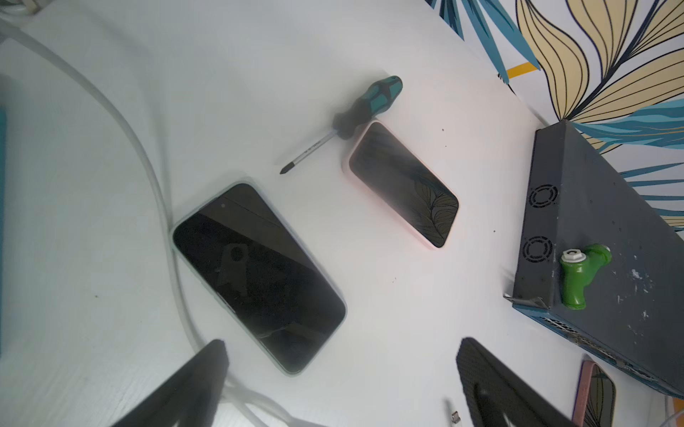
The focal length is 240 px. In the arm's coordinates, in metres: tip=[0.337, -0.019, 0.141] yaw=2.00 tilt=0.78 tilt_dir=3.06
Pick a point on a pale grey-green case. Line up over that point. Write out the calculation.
Pale grey-green case: at (259, 277)
Spot straight below the gripper: (279, 303)
Gap right in the image ~ -0.017 m
Gap up in the image ~ 0.021 m
Image right, in the arm's axes = (cos(yaw), sin(yaw)) = (cos(2.00), sin(2.00)) = (-0.416, 0.909)
Image up, in the arm's axes = (-sin(yaw), cos(yaw)) = (-0.909, -0.416)
Move = gap right * image right + gap up * image up = -0.017 * (-0.416, 0.909) + 0.021 * (-0.909, -0.416) = (-0.012, -0.024) m
Target = tip + move = (0.337, -0.019) + (-0.012, -0.024) = (0.325, -0.043) m
Distance to move = sqrt((-0.012)**2 + (-0.024)**2) = 0.027 m
Lined up before moving (within 0.02 m)? 0.027 >= 0.02, so no
